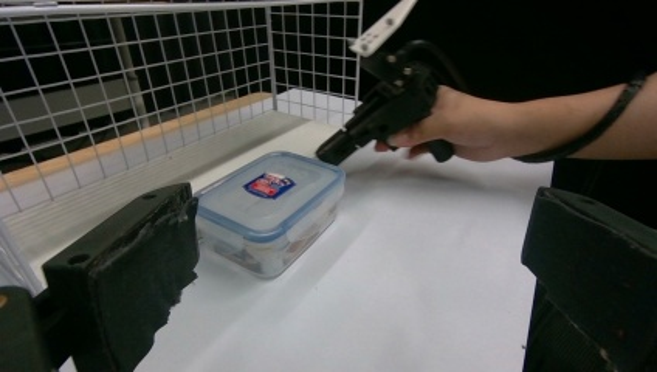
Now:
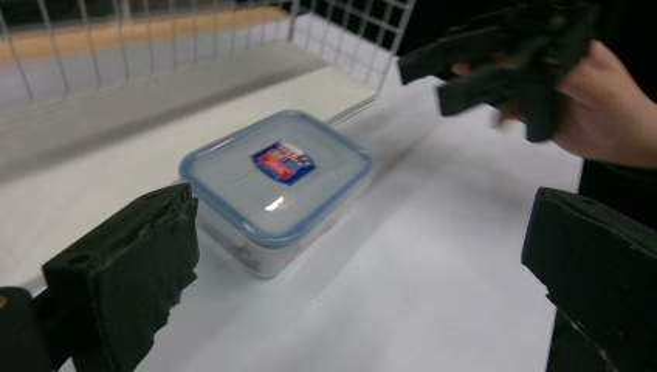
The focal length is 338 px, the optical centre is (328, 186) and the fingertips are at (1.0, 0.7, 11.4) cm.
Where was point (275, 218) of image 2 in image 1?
[265, 221]
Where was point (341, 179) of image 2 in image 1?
[317, 188]
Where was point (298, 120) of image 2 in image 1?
[279, 157]
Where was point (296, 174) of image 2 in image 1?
[280, 191]
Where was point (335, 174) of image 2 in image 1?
[312, 186]
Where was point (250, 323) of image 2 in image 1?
[257, 312]
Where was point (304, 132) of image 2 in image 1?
[285, 164]
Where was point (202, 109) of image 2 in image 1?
[207, 170]
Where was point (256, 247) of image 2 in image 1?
[251, 244]
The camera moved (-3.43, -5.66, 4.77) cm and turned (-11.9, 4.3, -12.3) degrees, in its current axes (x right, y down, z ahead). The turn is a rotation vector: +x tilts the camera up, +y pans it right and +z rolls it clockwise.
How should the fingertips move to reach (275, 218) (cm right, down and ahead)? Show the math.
Match in image 1: (265, 221)
Lens distortion: small
With the camera's turn undone = (265, 221) rotated by (11.9, -4.3, 12.3) degrees = (240, 134)
Parallax in y = 134 - 218 = -84 px
Pixels from centre = 134 - 186 = -52 px
Depth = (focal length · move down - pixels from centre · move ahead) / parallax = (338 · (-5.66) - (-52) · 4.77) / (-84) = (-1913.08 - (-248.04)) / (-84) = -1665.04 / (-84) = 19.8 cm
Right of the camera = (x - centre x) · depth / focal length = (275 - 328) · 19.8 / 338 = -3.1 cm
Down from the camera = (y - centre y) · depth / focal length = (218 - 186) · 19.8 / 338 = 1.9 cm
From the fingertips = (right, down, depth) - fingertips = (-3.1, 1.9, 19.8) - (1.0, 0.7, 11.4) = (-4.1, 1.2, 8.4) cm
Between the fingers? no
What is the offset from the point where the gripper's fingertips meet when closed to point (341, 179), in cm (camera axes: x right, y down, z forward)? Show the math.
Match in image 1: (317, 188)
Lens distortion: small
With the camera's turn undone = (317, 188) rotated by (11.9, -4.3, 12.3) degrees = (299, 112)
Parallax in y = 112 - 179 = -67 px
Pixels from centre = 112 - 186 = -74 px
Depth = (focal length · move down - pixels from centre · move ahead) / parallax = (338 · (-5.66) - (-74) · 4.77) / (-67) = (-1913.08 - (-352.98)) / (-67) = -1560.1 / (-67) = 23.3 cm
Right of the camera = (x - centre x) · depth / focal length = (341 - 328) · 23.3 / 338 = 0.9 cm
Down from the camera = (y - centre y) · depth / focal length = (179 - 186) · 23.3 / 338 = -0.5 cm
From the fingertips = (right, down, depth) - fingertips = (0.9, -0.5, 23.3) - (1.0, 0.7, 11.4) = (-0.1, -1.2, 11.9) cm
Between the fingers? no
